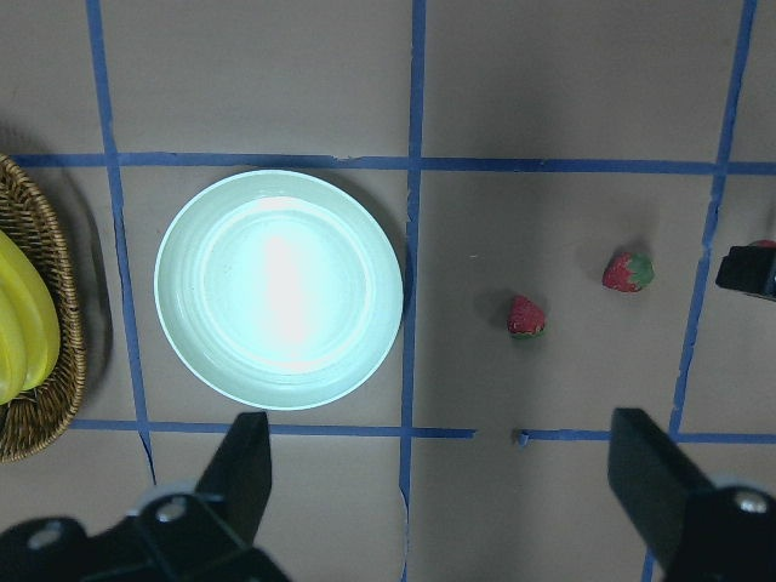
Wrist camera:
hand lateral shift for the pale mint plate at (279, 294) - 116 mm left
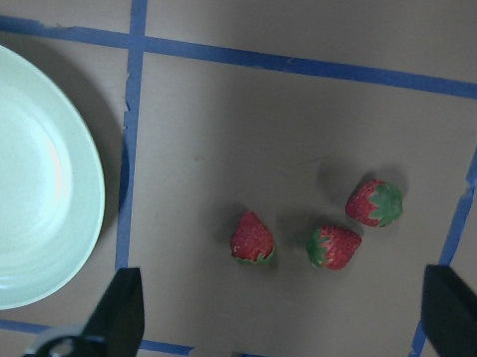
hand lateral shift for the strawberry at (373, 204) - 66 mm right
